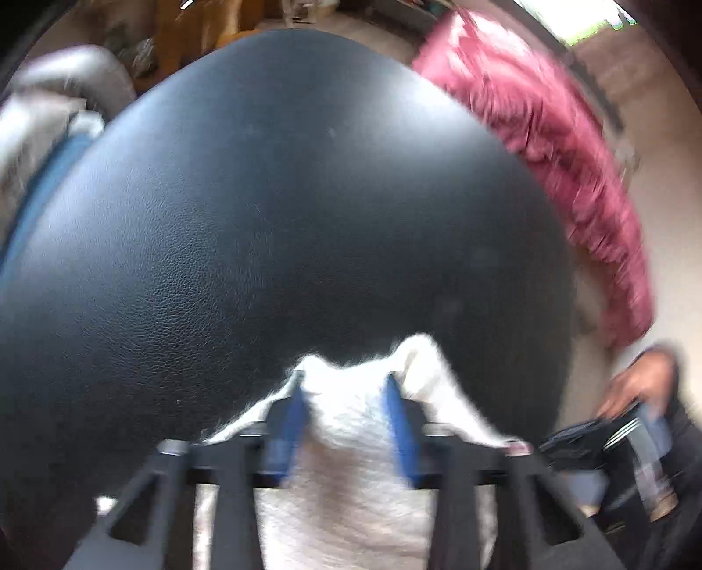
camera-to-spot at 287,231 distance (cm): 15
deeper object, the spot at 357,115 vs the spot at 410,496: spot at 357,115
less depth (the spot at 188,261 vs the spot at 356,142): spot at 188,261
